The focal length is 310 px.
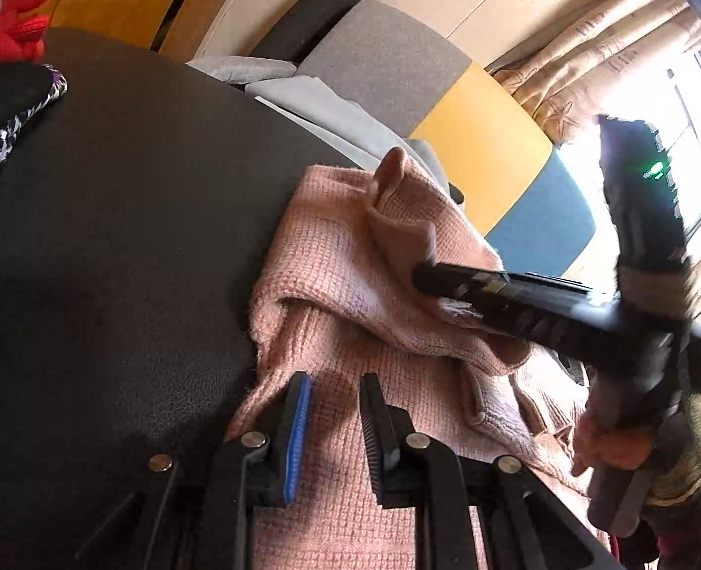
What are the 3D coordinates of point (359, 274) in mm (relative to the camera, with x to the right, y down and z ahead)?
(4, -5, 155)

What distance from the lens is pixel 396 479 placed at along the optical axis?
0.069 m

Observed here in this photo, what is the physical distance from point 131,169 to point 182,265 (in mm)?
81

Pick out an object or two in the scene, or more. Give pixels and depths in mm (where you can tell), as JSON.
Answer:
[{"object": "bright window", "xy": [699, 117]}, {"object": "pink knit sweater", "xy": [341, 261], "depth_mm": 153}]

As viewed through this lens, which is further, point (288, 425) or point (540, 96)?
point (540, 96)

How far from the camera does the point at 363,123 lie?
24.60 inches

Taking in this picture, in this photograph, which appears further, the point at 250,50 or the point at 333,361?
the point at 250,50

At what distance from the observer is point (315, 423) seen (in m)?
0.115

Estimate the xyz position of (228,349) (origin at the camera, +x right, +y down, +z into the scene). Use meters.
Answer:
(-0.051, 0.027, 0.120)

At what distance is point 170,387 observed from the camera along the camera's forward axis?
95 mm

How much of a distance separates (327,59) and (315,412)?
90.8 cm

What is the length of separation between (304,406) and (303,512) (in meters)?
0.042

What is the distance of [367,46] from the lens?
0.678m

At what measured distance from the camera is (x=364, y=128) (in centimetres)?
61.3

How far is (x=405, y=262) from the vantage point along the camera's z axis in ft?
0.544

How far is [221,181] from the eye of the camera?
186mm

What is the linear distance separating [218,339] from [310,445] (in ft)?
0.191

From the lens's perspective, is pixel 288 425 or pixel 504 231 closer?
pixel 288 425
